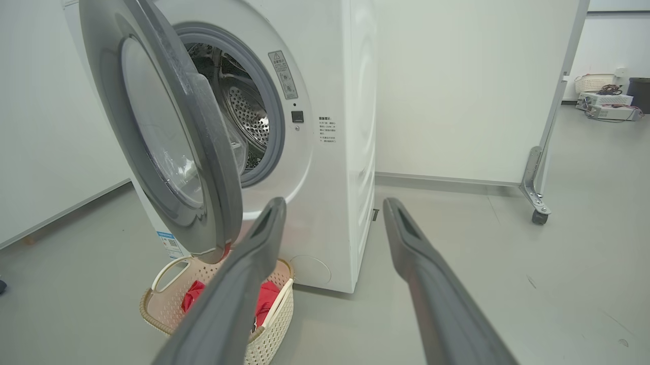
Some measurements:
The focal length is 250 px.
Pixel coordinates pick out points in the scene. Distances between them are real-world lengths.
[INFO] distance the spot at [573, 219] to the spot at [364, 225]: 73.7 centimetres.
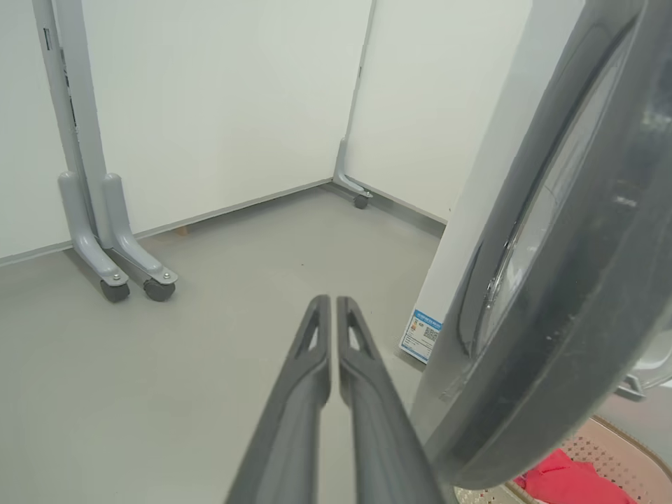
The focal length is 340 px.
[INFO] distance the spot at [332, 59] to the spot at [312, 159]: 31.3 centimetres.
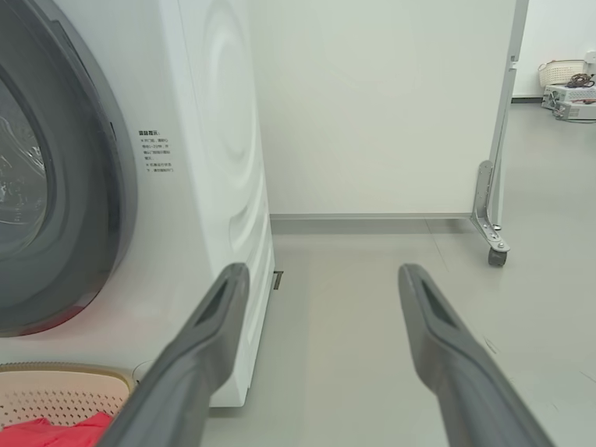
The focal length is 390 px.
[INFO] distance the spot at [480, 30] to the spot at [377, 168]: 38.8 centimetres.
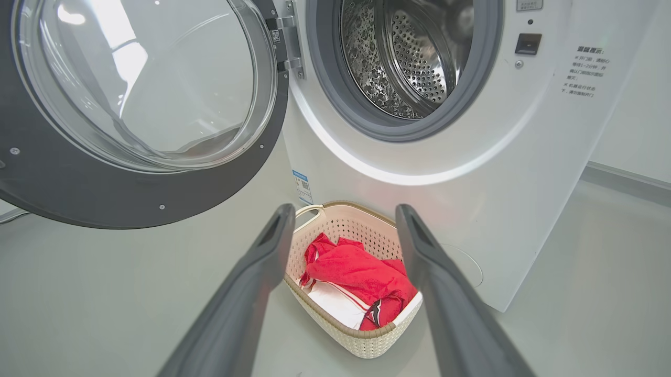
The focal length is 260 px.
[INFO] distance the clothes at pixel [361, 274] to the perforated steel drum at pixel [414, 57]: 38.1 centimetres.
